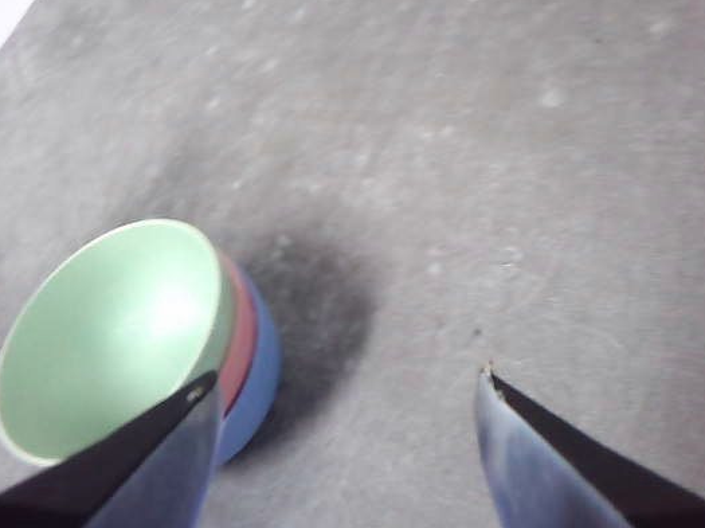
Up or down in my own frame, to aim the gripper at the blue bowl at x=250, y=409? down
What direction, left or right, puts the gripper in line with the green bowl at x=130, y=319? left
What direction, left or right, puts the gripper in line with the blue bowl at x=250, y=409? left
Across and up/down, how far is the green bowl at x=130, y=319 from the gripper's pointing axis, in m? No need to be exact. left: 0.14, then down: 0.10
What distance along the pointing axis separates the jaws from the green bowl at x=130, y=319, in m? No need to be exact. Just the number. 0.24
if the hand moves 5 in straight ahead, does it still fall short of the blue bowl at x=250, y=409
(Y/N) Y
